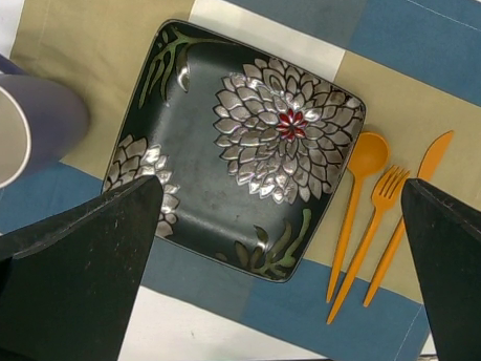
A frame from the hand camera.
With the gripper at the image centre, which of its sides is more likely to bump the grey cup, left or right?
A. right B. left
B. left
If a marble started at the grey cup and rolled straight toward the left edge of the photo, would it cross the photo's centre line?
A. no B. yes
A. no
